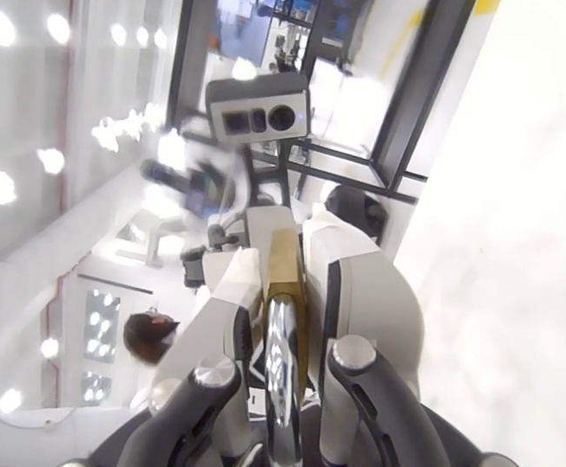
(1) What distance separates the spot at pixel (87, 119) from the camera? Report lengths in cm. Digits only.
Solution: 503.4
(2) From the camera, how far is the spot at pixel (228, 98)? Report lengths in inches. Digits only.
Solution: 10.3
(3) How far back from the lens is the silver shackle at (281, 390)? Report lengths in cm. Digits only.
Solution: 9.9
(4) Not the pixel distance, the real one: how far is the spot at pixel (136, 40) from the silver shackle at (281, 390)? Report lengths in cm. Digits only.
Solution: 581.9
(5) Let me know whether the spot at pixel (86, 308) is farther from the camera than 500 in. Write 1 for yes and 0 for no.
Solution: 0
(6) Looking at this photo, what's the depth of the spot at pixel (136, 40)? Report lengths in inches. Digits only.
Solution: 202.3
